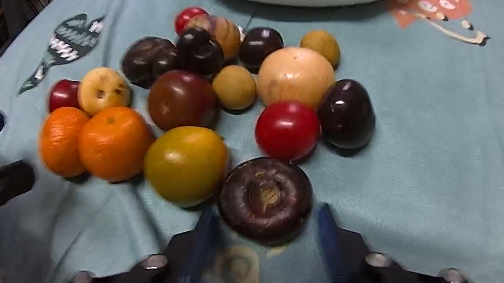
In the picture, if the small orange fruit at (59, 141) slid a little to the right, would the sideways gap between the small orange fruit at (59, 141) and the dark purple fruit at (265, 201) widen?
No.
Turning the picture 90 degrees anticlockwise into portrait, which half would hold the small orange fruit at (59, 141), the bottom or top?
Bottom.
